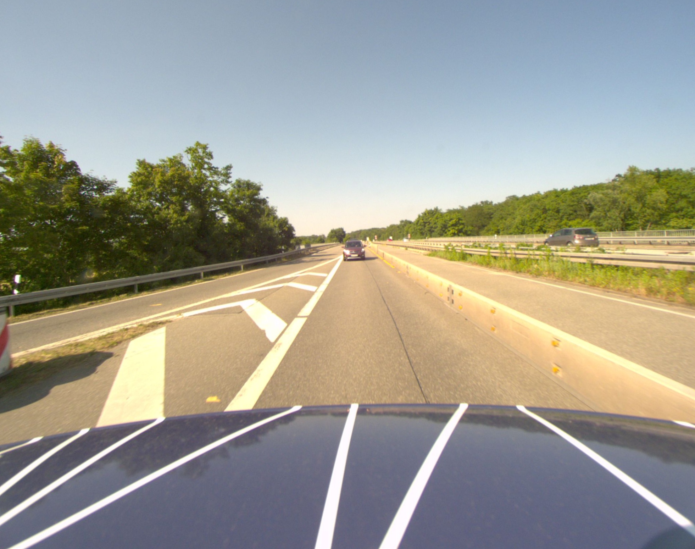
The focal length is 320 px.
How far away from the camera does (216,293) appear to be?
41.3 feet

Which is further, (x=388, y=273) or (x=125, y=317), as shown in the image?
(x=388, y=273)

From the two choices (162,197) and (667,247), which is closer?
(162,197)

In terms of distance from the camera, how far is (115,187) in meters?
17.7

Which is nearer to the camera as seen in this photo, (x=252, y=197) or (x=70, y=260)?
(x=70, y=260)

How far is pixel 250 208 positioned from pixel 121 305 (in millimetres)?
18880

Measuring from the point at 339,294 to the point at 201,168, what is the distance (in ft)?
55.2

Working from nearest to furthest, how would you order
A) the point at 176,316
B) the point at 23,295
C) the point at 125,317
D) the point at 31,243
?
the point at 176,316 < the point at 125,317 < the point at 23,295 < the point at 31,243

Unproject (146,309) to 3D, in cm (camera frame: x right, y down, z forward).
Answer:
(-619, 103, 1028)

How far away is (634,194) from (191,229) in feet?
215

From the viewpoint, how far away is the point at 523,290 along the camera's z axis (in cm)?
1013

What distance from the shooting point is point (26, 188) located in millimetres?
12793

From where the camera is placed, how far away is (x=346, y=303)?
344 inches

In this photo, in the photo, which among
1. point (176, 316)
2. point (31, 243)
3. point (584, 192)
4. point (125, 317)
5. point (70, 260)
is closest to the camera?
point (176, 316)

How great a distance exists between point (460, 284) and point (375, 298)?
149 inches

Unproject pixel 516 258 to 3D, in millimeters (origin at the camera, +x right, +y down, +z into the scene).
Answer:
(7492, -756, 14090)

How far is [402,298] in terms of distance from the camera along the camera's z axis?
930 cm

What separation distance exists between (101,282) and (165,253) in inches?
344

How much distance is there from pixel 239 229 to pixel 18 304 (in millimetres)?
21603

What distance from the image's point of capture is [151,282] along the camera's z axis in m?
14.5

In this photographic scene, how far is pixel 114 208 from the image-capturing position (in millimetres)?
16579

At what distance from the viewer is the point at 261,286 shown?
13010 mm

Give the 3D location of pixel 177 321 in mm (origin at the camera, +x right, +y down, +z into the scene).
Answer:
(-3871, 1037, 7629)
